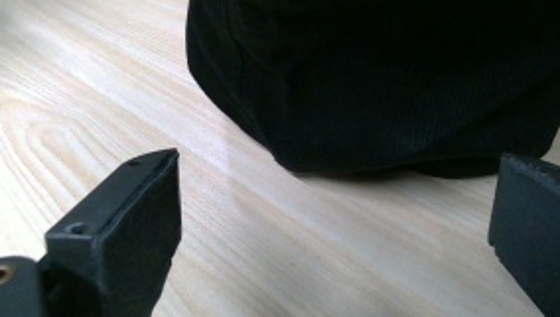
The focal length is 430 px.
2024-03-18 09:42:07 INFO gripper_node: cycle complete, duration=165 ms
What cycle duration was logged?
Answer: 165 ms
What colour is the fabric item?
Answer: Black
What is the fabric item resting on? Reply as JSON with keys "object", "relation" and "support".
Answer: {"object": "fabric item", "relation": "on", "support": "wood-grain surface"}
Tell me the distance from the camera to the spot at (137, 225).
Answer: 7.5 centimetres
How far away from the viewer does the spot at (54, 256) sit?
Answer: 6.5 centimetres
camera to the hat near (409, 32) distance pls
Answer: 12.1 centimetres
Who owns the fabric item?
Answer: I can't tell who owns it from the photo.
